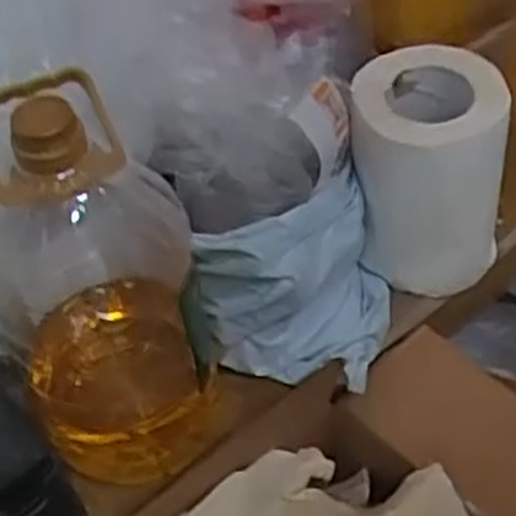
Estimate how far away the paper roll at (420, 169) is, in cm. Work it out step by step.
Edge pixels: (431, 43), (430, 297)
True size ≈ 23.4 cm
Size in pixels = √((431 - 430)² + (297 - 43)²) = 254 px
Focal length ≈ 920 px
Distance = focal length × true size / size in pixels = 920 × 23.4 / 254 = 84.8 cm
